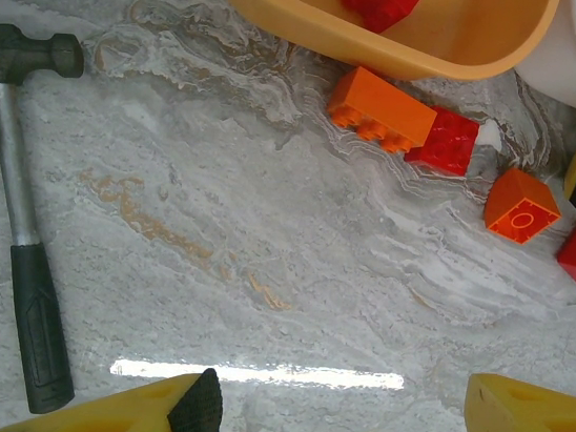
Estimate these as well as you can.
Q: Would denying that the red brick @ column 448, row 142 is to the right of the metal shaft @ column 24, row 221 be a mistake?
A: yes
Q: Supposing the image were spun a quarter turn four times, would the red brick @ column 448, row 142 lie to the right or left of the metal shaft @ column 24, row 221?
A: right
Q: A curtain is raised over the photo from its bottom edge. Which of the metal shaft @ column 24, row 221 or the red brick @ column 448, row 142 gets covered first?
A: the metal shaft
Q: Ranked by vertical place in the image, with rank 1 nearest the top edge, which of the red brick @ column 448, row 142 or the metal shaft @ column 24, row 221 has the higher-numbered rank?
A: the metal shaft
